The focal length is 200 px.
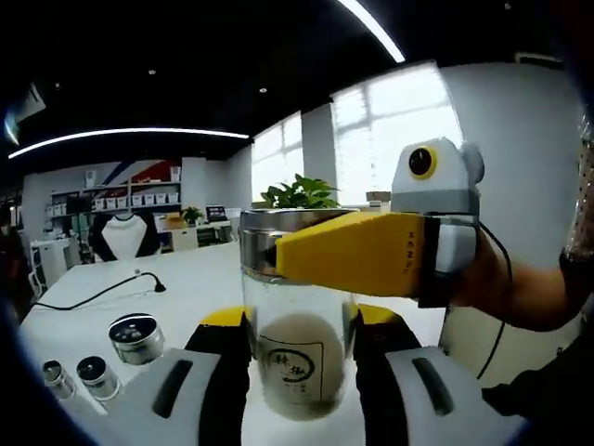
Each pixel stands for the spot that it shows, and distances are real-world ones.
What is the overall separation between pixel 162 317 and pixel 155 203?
4.880 m

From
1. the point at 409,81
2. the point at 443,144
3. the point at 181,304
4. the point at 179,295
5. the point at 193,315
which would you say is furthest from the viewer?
the point at 409,81

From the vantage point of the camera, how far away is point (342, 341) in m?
0.077

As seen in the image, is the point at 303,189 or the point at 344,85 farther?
the point at 344,85

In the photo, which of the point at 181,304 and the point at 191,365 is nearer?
the point at 191,365

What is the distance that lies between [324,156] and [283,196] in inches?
84.02

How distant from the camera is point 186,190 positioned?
14.567 feet

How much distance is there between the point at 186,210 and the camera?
2.785m

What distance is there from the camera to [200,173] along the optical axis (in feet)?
15.534

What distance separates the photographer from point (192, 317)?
0.327 m

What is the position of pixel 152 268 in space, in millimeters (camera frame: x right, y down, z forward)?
(-634, 200, 628)

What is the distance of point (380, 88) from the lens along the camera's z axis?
202.6cm

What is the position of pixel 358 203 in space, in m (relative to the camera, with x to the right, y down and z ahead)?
(0.739, -0.247, 2.517)

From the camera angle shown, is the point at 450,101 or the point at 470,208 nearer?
the point at 470,208

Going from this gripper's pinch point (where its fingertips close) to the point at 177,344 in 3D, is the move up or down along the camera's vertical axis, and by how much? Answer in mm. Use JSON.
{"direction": "down", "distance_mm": 157}

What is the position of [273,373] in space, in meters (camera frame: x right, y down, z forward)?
(-0.015, 0.076, 0.075)

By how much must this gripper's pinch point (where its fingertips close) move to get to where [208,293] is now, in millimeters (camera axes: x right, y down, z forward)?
(-253, 143, 335)

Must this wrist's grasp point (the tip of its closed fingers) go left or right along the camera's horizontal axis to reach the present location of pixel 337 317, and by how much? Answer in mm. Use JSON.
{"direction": "right", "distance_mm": 17}

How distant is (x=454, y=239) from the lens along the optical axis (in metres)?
0.062

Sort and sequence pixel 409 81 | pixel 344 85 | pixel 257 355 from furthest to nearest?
pixel 344 85 > pixel 409 81 > pixel 257 355

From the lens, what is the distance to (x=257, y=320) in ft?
0.257

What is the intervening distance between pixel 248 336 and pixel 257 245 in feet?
0.180

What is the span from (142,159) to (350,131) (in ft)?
16.130

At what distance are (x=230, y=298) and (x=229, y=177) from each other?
17.550 ft

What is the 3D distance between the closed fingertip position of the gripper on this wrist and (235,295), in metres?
0.393

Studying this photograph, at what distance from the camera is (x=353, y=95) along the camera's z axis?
7.699ft

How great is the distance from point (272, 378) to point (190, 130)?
400.2cm
